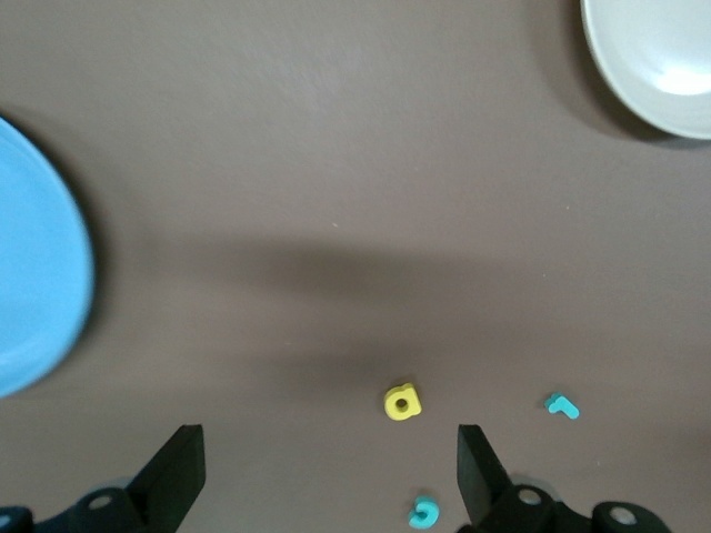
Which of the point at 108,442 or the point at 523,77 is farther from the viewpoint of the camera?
the point at 108,442

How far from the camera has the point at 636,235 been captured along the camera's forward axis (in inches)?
12.45

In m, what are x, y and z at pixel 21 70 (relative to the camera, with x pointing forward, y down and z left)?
(0.255, -0.120, 0.201)

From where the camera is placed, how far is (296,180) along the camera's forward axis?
28.5 cm

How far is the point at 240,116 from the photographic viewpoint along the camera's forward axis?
273 millimetres

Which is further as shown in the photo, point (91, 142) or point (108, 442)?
point (108, 442)

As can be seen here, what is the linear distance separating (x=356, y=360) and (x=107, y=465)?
20.3 centimetres

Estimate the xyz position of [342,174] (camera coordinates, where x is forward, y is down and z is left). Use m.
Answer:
(0.287, -0.064, 0.011)

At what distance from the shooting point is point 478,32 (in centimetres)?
27.4

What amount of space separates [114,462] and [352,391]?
18.6cm

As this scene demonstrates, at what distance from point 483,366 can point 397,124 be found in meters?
0.190

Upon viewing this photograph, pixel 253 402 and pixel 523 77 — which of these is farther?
pixel 253 402

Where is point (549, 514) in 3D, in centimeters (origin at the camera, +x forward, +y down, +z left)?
(9.8, 5.6, -4.4)

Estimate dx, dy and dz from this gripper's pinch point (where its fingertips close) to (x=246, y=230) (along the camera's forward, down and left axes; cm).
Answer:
(12.5, -9.0, 6.6)

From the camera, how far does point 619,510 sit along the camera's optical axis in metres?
0.097

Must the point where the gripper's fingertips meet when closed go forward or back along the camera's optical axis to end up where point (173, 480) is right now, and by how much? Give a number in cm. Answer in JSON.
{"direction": "back", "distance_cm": 3.8}

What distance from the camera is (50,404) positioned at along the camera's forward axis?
304mm

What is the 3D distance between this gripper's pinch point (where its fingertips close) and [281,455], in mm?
193

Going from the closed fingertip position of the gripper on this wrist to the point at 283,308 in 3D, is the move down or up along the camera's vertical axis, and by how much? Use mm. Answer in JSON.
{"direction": "up", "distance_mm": 36}

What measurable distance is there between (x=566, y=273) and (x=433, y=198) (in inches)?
4.60

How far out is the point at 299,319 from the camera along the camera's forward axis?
1.010 feet

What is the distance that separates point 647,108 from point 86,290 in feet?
1.232

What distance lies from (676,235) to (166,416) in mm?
402

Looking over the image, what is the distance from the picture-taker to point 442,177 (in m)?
0.293

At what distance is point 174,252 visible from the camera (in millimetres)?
288
